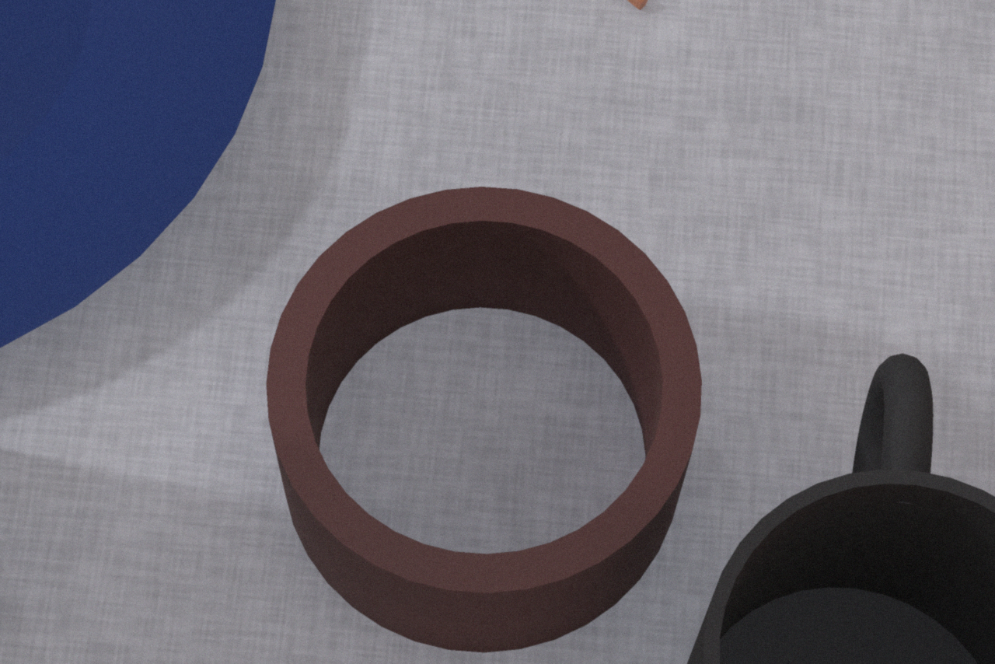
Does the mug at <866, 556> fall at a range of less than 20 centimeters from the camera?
no
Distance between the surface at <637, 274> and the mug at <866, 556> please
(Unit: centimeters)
7.8 centimeters
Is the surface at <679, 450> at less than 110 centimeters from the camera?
yes
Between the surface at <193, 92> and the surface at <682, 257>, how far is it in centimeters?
12.5 centimeters
